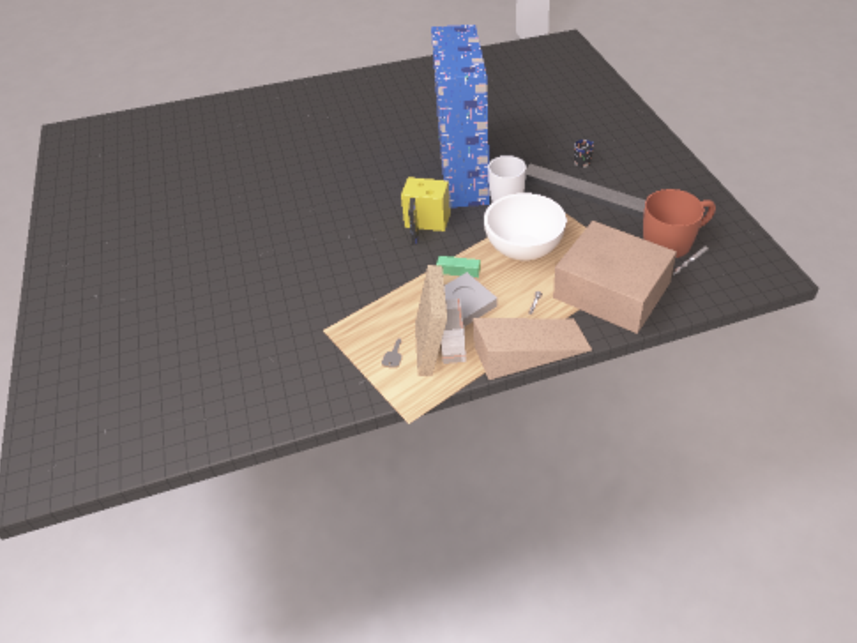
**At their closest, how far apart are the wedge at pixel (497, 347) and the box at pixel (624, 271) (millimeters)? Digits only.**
20

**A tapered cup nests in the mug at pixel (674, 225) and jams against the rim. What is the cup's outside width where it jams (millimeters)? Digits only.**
84

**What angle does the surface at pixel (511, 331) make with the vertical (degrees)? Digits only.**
68

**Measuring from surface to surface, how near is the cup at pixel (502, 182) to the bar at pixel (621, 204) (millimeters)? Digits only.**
63

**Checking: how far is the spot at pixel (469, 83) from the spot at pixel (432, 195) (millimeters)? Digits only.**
180

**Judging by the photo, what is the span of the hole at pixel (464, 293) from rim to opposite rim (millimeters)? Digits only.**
33

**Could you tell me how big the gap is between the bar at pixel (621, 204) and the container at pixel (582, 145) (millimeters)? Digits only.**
47

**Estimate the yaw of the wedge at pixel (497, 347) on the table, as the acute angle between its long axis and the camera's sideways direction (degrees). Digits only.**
16

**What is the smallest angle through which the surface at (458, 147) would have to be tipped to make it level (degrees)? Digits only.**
90

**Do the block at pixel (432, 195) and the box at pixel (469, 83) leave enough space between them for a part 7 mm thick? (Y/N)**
Y

